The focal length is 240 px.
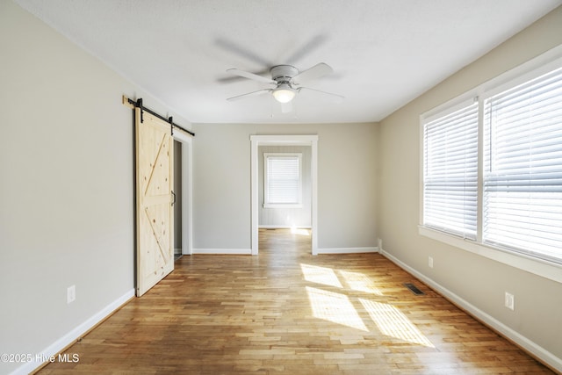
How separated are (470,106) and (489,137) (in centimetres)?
41

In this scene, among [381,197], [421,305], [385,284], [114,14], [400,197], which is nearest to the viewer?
[114,14]

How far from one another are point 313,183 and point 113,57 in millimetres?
3478

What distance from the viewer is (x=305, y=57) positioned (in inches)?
88.5

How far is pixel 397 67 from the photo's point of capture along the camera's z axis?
97.5 inches

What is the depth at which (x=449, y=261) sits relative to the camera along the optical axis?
2.74 meters

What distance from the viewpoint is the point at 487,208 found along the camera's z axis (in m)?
2.22

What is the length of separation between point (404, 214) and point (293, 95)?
2.61m

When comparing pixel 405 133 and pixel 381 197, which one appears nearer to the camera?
pixel 405 133

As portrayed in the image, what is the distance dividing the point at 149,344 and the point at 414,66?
3589mm

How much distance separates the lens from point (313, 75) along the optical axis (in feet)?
7.16

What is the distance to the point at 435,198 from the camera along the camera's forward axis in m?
3.00

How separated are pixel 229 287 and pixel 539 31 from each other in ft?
12.6

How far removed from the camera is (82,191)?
212 centimetres

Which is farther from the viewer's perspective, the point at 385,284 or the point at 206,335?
the point at 385,284

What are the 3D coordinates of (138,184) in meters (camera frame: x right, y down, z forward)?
(-1.71, -0.03, 2.87)

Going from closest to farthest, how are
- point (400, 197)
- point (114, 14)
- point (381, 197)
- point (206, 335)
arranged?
point (114, 14), point (206, 335), point (400, 197), point (381, 197)

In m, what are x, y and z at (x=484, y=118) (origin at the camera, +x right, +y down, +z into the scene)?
(1.90, -0.64, 2.24)

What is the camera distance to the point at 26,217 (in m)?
1.64

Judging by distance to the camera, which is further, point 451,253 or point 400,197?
point 400,197

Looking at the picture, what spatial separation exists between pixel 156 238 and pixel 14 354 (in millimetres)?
1814

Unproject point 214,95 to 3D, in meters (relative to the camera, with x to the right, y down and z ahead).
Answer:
(-0.89, -1.23, 3.21)

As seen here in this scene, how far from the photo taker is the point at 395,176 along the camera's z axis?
4.02 meters
